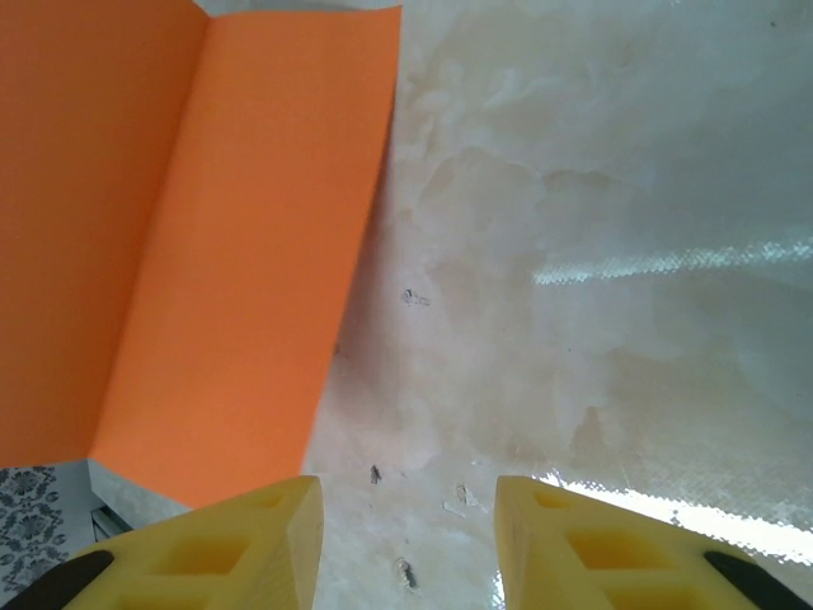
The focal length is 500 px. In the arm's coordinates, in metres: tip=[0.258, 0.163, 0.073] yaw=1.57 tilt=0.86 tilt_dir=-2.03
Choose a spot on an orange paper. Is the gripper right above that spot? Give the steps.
Orange paper: pixel (224, 350)
Going straight down, the gripper lands at: (577, 419)
Error right in the picture ≈ -0.124 m
Error up in the picture ≈ 0.009 m
Picture right, in the arm's axes = (cos(yaw), sin(yaw)) = (cos(1.57), sin(1.57)) = (0.001, 1.000)
Picture up, in the arm's axes = (-sin(yaw), cos(yaw)) = (-1.000, 0.001)
Move = error right × picture right + error up × picture up = -0.124 × (0.001, 1.000) + 0.009 × (-1.000, 0.001) = (-0.009, -0.124) m
New position = tip + move = (0.258, 0.163) + (-0.009, -0.124) = (0.249, 0.039) m
Distance to move = √((-0.009)² + (-0.124)²) = 0.124 m
Lined up (within 0.02 m)? 0.124 ≥ 0.02, so no
